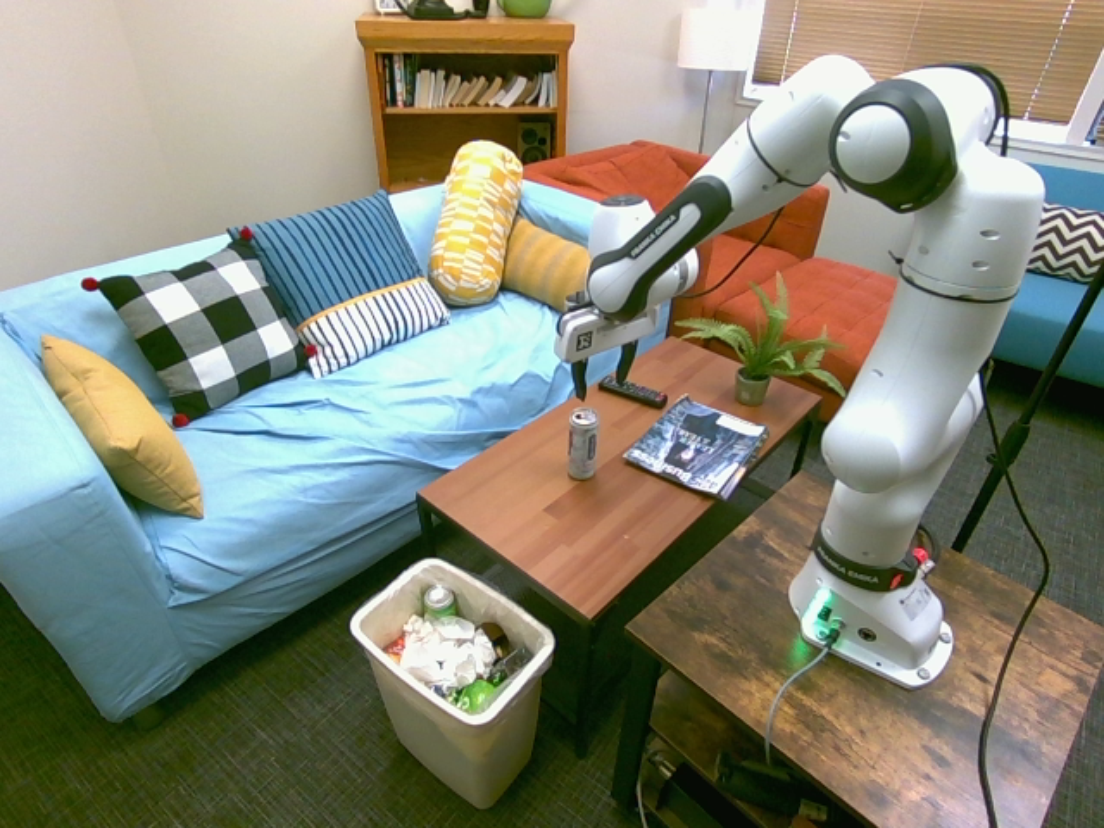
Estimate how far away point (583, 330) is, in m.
1.086
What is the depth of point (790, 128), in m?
0.727
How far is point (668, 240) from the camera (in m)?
0.847
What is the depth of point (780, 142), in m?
0.740
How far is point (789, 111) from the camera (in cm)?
72.3
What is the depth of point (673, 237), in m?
0.841
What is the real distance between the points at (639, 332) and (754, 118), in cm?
45.0
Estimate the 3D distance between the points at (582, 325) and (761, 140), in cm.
40.4
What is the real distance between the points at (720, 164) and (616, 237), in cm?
22.9
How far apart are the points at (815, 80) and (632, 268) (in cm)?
29.5
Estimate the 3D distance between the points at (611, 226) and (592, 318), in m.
0.152
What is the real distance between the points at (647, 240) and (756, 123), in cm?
18.1
